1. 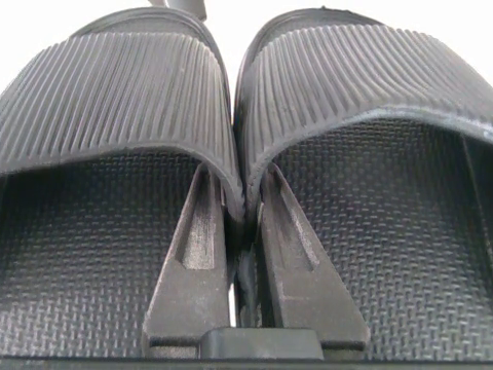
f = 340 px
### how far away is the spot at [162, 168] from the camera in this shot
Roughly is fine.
12 centimetres.

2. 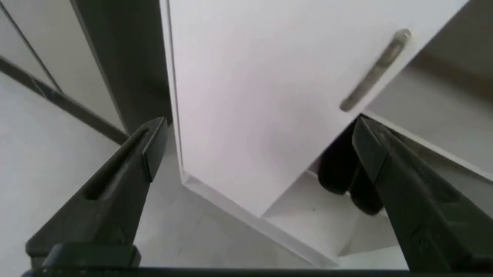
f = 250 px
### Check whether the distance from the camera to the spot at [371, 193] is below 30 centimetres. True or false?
False.

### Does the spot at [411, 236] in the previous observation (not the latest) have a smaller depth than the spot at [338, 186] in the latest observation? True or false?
True.

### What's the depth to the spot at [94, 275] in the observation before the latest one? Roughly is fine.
10 centimetres.

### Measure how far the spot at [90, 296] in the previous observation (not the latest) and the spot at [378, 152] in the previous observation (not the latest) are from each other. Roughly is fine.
11 centimetres.

